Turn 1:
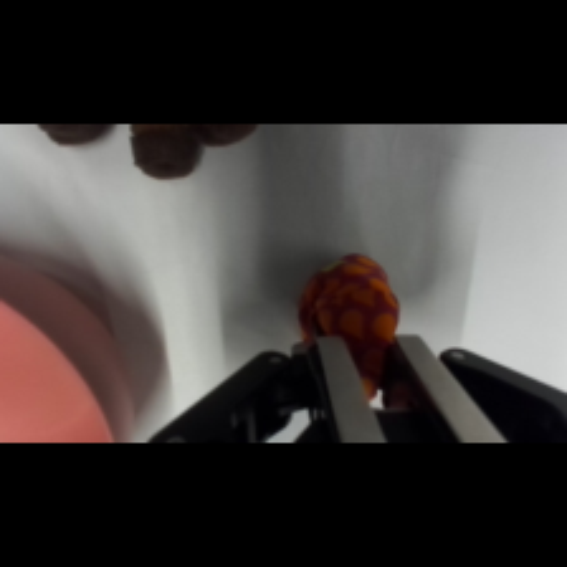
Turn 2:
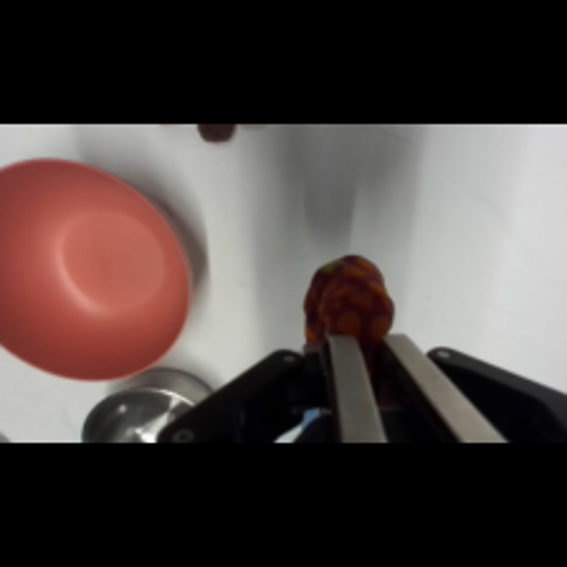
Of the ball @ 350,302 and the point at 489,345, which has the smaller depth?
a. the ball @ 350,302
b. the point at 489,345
a

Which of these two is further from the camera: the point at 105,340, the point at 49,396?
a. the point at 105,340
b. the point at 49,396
b

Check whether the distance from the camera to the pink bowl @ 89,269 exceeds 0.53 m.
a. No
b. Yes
a

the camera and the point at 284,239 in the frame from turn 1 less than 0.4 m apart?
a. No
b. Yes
b

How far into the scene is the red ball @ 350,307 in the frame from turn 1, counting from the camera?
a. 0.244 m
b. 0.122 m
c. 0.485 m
b

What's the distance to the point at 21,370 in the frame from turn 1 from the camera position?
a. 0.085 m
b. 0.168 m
b

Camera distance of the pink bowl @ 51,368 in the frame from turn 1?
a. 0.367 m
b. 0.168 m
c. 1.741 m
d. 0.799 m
b

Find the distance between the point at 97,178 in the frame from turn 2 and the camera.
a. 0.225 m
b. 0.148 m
a

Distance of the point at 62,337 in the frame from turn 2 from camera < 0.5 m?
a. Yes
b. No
a

